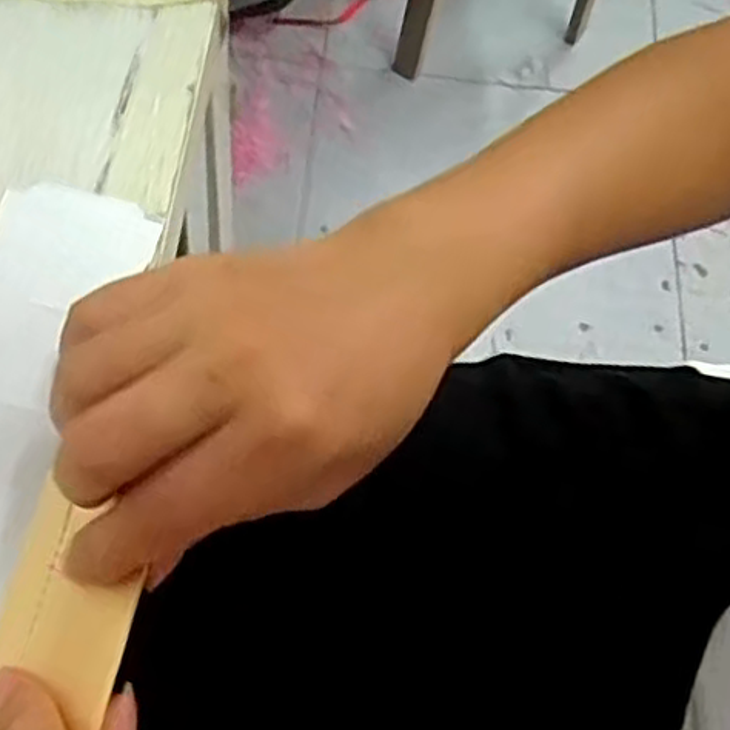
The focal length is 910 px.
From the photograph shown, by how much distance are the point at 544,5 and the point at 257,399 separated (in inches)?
50.36

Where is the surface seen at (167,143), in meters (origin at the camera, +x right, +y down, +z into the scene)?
(-0.067, -0.074, 0.294)

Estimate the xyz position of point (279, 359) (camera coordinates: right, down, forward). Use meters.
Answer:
(-0.021, -0.002, 0.218)

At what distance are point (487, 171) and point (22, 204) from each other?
15.0 centimetres

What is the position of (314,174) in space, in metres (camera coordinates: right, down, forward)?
(-0.065, -0.245, 1.149)

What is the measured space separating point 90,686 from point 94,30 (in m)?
0.215

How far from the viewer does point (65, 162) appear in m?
0.284

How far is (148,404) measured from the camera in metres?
0.205

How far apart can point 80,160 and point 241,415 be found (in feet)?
0.420

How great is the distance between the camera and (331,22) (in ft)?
4.066

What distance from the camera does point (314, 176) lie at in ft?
3.763

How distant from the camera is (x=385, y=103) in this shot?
1.196 m

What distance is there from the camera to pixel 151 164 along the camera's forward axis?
290mm

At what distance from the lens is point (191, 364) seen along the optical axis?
0.209m

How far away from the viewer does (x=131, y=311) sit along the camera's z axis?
219 mm

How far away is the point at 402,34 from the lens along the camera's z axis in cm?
117.4
